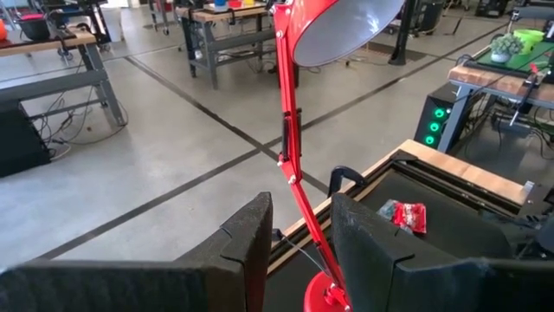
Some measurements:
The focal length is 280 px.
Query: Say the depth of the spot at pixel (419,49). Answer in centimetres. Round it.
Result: Close to 484cm.
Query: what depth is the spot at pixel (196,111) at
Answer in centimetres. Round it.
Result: The spot at pixel (196,111) sits about 309cm away.
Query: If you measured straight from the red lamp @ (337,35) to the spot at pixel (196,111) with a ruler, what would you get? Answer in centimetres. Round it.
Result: ~297cm
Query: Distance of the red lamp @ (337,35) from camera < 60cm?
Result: Yes
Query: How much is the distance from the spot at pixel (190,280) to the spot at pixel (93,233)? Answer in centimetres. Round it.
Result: It's about 210cm.
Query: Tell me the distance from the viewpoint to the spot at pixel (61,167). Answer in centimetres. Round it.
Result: Estimated at 230cm.
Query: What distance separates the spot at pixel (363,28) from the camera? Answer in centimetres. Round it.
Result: The depth is 31cm.
